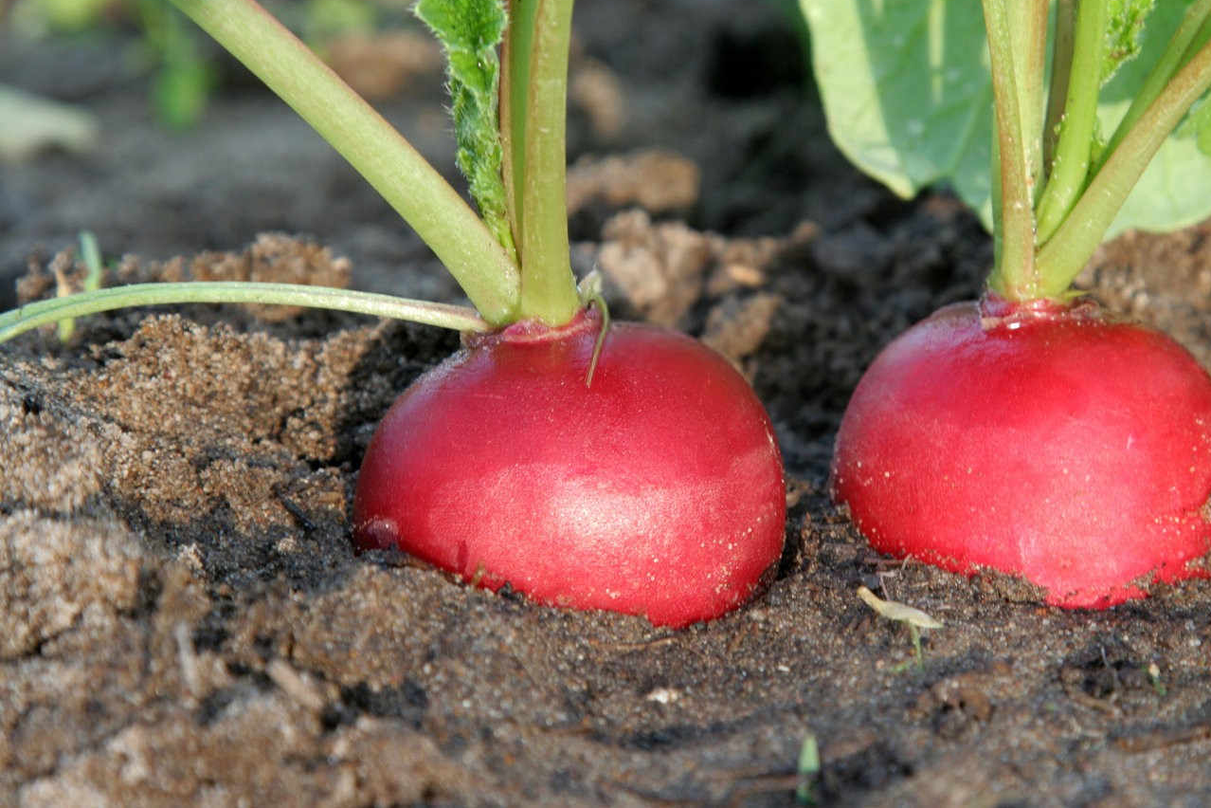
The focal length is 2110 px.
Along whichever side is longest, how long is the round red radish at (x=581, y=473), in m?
0.033 m
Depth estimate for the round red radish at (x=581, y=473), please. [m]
0.164 m
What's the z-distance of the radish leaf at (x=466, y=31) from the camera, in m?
0.161 m
